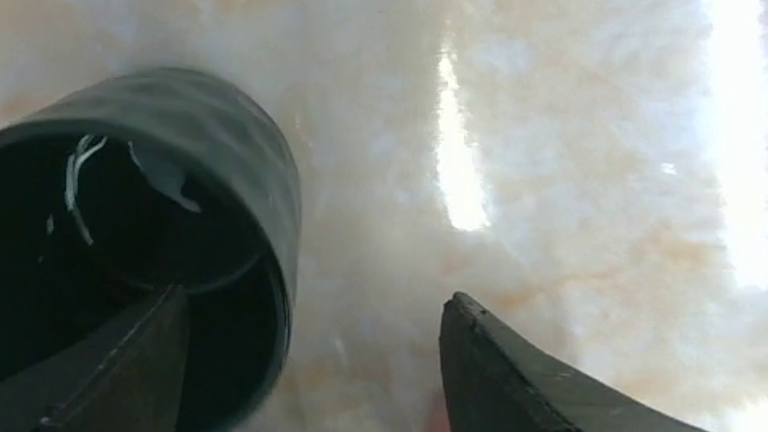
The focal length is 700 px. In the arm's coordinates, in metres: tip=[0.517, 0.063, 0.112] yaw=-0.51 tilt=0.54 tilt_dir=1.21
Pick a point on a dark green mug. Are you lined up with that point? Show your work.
Dark green mug: pixel (104, 243)
Going straight down, the gripper lands at: (330, 191)
Gap right in the image ~ -0.077 m
Gap up in the image ~ -0.019 m
Image right, in the arm's axes = (cos(yaw), sin(yaw)) = (cos(-0.51), sin(-0.51)) = (0.873, -0.488)
Image up, in the arm's axes = (-sin(yaw), cos(yaw)) = (0.488, 0.873)
Move = gap right * image right + gap up * image up = -0.077 * (0.873, -0.488) + (-0.019) * (0.488, 0.873) = (-0.076, 0.021) m
Goal = tip + move = (0.517, 0.063) + (-0.076, 0.021) = (0.441, 0.084) m
Length of the move = sqrt((-0.076)**2 + 0.021**2) = 0.079 m
Lined up (within 0.02 m)? 0.079 >= 0.02, so no
